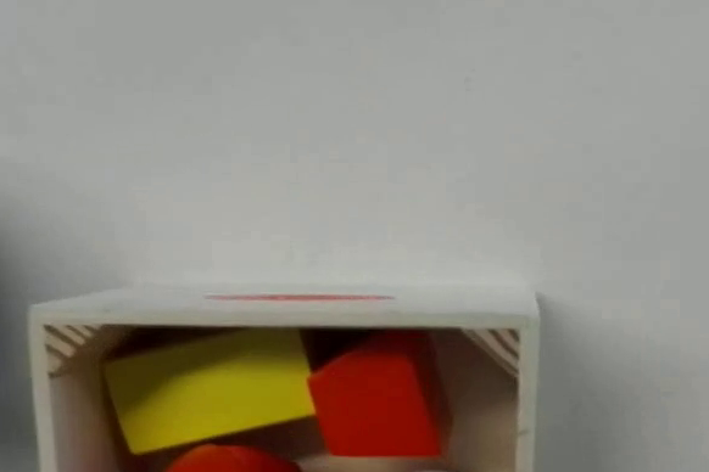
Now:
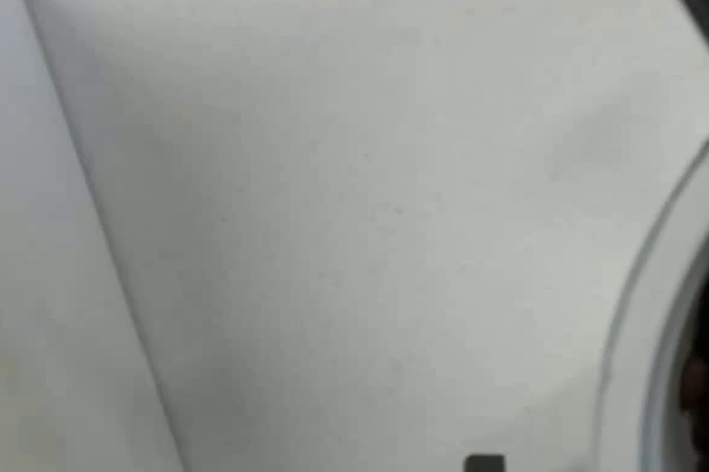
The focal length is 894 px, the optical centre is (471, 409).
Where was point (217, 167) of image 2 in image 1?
[613, 421]
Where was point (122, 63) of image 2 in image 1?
[579, 354]
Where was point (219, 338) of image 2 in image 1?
out of view
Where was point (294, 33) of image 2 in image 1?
[683, 363]
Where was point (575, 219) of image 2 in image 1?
out of view
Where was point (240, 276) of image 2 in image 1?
out of view
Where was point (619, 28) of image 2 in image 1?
out of view
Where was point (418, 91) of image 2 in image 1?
out of view
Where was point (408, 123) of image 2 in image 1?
out of view
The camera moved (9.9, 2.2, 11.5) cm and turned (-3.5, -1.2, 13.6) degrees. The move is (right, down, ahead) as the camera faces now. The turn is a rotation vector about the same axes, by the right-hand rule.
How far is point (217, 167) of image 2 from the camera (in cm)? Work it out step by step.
Same point in image 1: (613, 421)
Lens distortion: small
Without the rotation = (613, 421) rotated by (3.5, 1.2, -13.6) degrees = (625, 331)
Disparity in x = 625 - 217 = 408 px
Pixels from centre = 625 - 471 = 154 px
Depth = (focal length × move right - pixels from centre × move ahead) / disparity = (894 × 9.9 - 154 × 11.5) / 408 = (8850.6 - 1771) / 408 = 7079.6 / 408 = 17.4 cm
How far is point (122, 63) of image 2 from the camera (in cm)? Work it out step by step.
Same point in image 1: (579, 354)
Lens distortion: small
Without the rotation = (579, 354) rotated by (3.5, 1.2, -13.6) degrees = (576, 273)
Disparity in x = 576 - 122 = 454 px
Pixels from centre = 576 - 471 = 105 px
Depth = (focal length × move right - pixels from centre × move ahead) / disparity = (894 × 9.9 - 105 × 11.5) / 454 = (8850.6 - 1207.5) / 454 = 7643.1 / 454 = 16.8 cm
